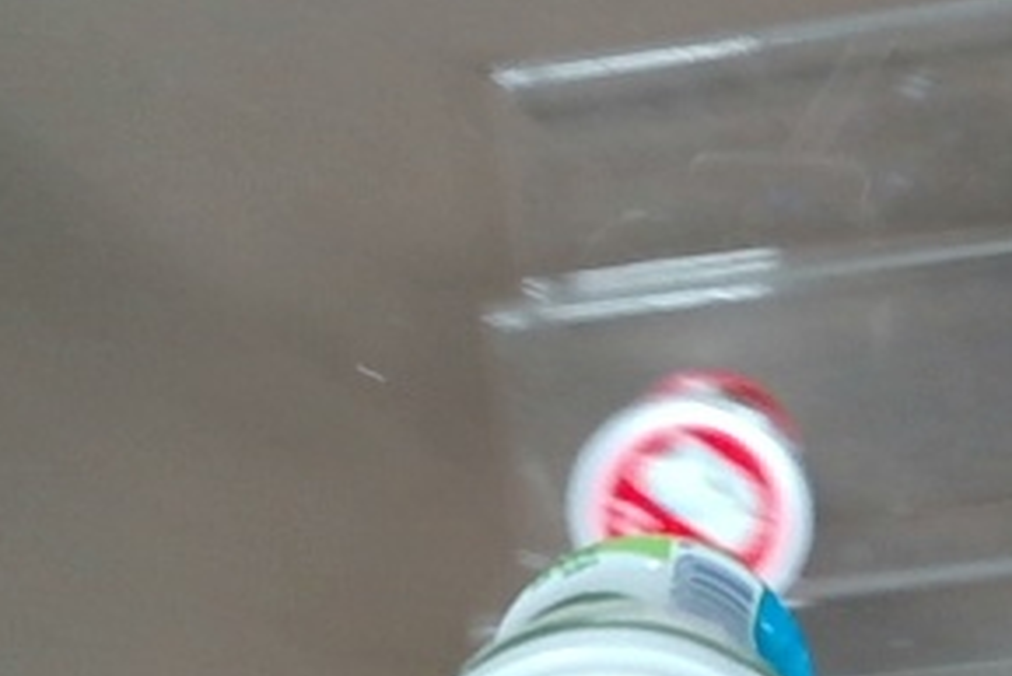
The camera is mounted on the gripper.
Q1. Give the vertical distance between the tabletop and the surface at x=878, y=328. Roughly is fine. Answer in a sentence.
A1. The surface at x=878, y=328 is 41 millimeters above the tabletop.

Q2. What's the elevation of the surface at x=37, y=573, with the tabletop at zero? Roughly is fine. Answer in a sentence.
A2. Measured up from the tabletop, the surface at x=37, y=573 is at 0 millimeters.

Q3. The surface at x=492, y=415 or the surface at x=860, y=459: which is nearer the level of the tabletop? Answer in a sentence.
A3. Of the surface at x=492, y=415 and the surface at x=860, y=459, the surface at x=492, y=415 is lower.

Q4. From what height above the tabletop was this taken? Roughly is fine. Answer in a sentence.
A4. The camera is 490 millimeters above the tabletop.

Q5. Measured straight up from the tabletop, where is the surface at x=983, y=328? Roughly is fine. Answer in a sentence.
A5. The surface at x=983, y=328 is 56 millimeters above the tabletop.

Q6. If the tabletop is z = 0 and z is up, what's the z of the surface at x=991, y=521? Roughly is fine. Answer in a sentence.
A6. The surface at x=991, y=521 is 58 millimeters above the tabletop.

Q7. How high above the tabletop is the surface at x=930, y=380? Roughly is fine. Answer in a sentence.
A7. Measured up from the tabletop, the surface at x=930, y=380 is at 46 millimeters.

